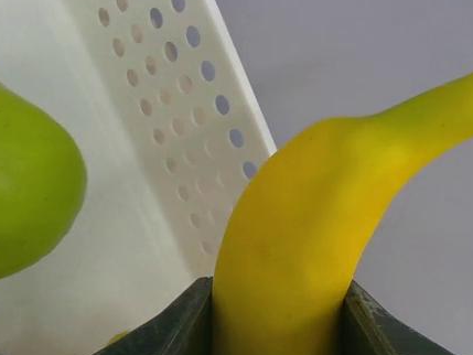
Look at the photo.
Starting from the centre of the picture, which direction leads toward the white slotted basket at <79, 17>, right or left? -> Left.
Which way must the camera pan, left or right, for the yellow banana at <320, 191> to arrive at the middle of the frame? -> Right.
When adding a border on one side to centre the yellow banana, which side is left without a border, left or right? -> Left.
